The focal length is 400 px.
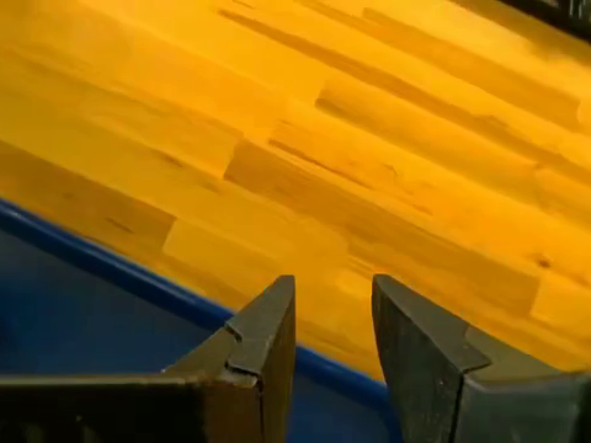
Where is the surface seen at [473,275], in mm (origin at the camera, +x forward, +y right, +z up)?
(342, 153, -46)

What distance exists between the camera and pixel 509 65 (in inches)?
14.96

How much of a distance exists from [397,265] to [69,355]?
0.265 m

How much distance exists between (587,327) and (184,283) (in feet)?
1.140

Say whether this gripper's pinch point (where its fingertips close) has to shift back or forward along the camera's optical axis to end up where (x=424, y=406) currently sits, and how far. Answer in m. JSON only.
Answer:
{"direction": "back", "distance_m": 0.036}

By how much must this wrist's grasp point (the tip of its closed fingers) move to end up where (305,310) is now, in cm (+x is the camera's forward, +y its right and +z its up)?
(21.4, -0.3, -5.3)

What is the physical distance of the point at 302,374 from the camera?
31.3 centimetres

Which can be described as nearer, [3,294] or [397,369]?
[397,369]

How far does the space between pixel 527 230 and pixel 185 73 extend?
1.089ft

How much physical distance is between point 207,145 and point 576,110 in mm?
350

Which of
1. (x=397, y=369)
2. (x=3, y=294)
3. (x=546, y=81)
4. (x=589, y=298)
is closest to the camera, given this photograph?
(x=397, y=369)

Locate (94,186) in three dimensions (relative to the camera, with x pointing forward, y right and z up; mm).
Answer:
(323, -162, 28)

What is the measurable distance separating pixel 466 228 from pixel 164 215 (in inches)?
10.09

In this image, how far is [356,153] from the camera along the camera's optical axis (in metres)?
0.350

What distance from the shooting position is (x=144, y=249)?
318 mm

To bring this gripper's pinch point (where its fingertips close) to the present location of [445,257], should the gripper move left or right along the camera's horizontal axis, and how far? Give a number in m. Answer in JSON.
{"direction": "right", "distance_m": 0.117}

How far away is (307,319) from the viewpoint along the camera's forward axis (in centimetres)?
32.2

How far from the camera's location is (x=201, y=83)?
0.347m

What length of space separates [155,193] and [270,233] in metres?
0.098

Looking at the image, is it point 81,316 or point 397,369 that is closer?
point 397,369

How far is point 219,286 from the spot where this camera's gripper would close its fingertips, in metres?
0.225

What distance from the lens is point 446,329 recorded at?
0.241ft

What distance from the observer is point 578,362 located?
33.8 centimetres

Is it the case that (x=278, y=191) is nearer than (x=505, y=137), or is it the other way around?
(x=278, y=191)

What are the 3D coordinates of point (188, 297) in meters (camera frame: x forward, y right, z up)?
(0.299, -0.079, -0.056)

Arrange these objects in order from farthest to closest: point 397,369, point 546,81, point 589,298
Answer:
1. point 546,81
2. point 589,298
3. point 397,369

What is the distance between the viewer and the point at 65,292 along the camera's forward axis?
1.002 feet
